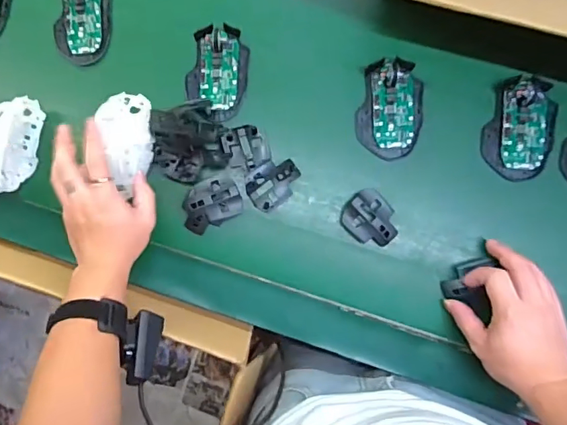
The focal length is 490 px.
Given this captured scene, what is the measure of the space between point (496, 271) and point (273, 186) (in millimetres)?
252

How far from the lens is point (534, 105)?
23.75 inches

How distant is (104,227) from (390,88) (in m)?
0.361

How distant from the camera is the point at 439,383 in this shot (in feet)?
1.940

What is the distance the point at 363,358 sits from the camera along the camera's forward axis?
60.8 centimetres

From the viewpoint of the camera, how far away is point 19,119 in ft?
1.854

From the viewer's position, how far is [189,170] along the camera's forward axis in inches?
23.00

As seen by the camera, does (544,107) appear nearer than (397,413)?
No

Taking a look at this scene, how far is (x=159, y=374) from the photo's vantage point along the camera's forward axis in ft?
2.568

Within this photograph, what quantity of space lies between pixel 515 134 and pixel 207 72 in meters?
0.363

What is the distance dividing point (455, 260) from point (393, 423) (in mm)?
220

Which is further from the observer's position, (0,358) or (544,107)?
(0,358)

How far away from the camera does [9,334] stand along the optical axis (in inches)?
30.14

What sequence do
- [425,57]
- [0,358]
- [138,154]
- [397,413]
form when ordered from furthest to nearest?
1. [0,358]
2. [425,57]
3. [138,154]
4. [397,413]

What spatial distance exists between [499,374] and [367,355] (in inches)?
5.47

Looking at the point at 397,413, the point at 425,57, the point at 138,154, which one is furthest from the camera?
the point at 425,57

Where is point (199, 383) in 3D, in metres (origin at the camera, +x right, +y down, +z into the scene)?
(-0.141, 0.279, 0.794)

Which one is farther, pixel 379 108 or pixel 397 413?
pixel 379 108

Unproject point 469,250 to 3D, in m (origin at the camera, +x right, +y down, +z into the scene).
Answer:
(0.208, 0.044, 0.602)

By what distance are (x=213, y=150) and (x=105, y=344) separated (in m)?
0.259

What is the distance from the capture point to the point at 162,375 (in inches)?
30.85

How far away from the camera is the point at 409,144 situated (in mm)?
599

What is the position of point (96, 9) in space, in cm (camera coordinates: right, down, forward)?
(-23.9, -25.8, 59.5)
